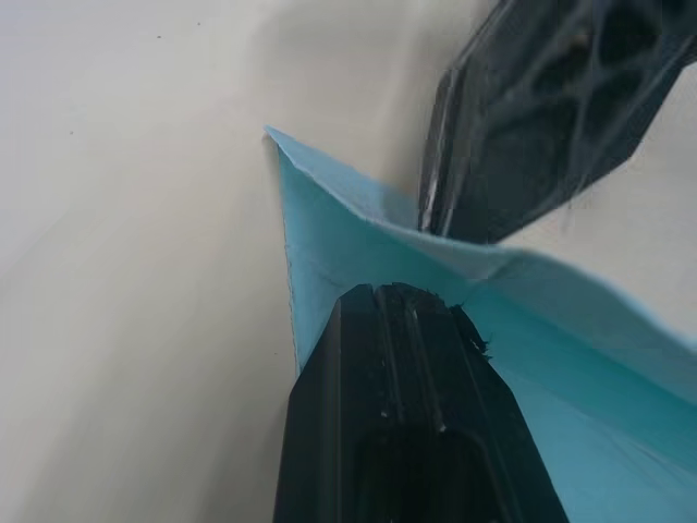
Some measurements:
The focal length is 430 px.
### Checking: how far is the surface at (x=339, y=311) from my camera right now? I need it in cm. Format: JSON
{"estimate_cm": 7.3}

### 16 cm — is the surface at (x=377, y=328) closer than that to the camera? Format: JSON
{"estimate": true}

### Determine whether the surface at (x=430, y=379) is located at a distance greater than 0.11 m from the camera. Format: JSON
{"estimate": false}

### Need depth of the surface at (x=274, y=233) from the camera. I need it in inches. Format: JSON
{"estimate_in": 4.0}

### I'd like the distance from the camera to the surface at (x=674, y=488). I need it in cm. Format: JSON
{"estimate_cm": 9.0}

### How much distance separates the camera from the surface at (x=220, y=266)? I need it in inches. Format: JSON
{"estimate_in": 3.9}

